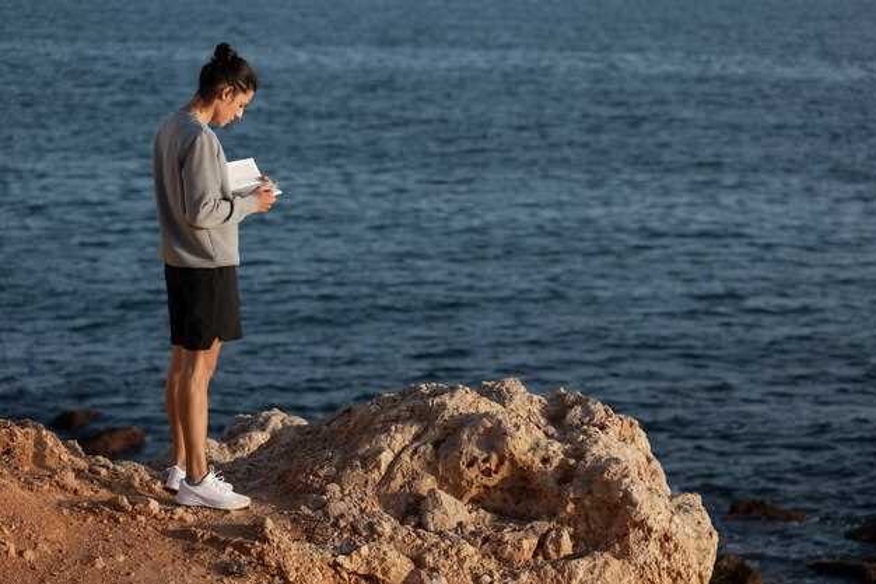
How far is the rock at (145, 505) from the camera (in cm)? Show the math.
Edges: (133, 507), (161, 507)
True size ≈ 16.3 cm
Size in the image = 161 - 133 = 28 px
Focal length ≈ 1540 px
Distance = focal length × true size / size in the image = 1540 × 16.3 / 28 = 896.5 cm
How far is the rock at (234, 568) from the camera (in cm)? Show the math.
Edges: (221, 569), (246, 569)
True size ≈ 14.0 cm
Size in the image = 246 - 221 = 25 px
Distance = focal length × true size / size in the image = 1540 × 14.0 / 25 = 862.4 cm
